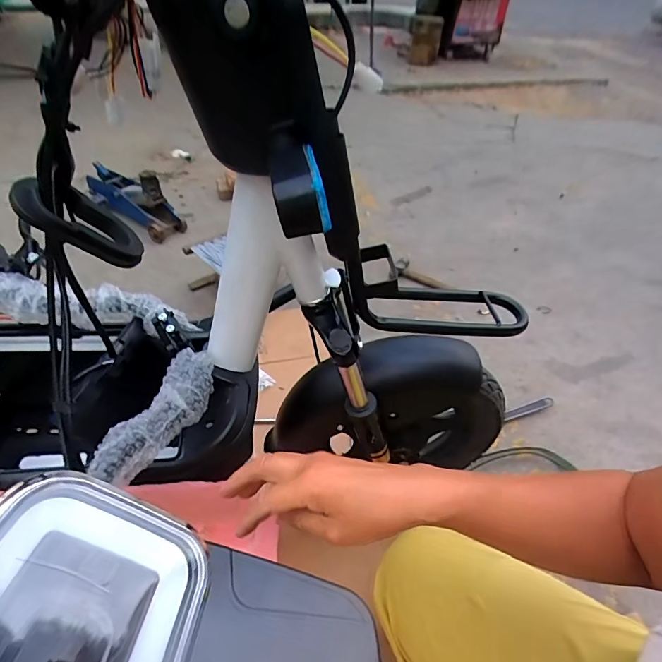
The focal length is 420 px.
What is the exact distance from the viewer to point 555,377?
1.076 meters

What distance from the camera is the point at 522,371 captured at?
1.070m

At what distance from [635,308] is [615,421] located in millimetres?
483

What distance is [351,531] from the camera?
313 mm

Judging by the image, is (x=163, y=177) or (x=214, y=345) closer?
(x=214, y=345)

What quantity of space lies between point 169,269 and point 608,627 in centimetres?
121.7

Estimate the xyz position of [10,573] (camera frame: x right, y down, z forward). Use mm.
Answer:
(-134, 102, 174)

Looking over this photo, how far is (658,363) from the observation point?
3.731 ft

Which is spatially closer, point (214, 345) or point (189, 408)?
point (189, 408)

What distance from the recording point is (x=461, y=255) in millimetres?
1443

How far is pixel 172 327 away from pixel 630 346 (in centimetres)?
122.6

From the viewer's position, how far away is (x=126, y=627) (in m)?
0.192

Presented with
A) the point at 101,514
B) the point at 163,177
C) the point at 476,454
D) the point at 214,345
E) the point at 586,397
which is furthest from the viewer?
the point at 163,177

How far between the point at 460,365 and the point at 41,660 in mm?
519

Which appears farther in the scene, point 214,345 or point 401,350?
point 401,350

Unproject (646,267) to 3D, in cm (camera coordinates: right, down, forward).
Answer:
(113.2, -22.6, 149.0)

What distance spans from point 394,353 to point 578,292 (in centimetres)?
102.2

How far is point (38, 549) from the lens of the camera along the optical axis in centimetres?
18.5

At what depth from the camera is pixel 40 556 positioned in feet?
0.604

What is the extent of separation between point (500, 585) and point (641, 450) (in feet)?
2.214

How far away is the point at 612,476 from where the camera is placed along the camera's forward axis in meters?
0.365

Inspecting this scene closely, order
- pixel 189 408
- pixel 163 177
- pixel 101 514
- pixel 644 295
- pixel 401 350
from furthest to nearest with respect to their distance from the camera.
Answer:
1. pixel 163 177
2. pixel 644 295
3. pixel 401 350
4. pixel 189 408
5. pixel 101 514

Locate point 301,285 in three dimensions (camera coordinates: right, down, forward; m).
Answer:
(-0.033, -0.050, 0.453)
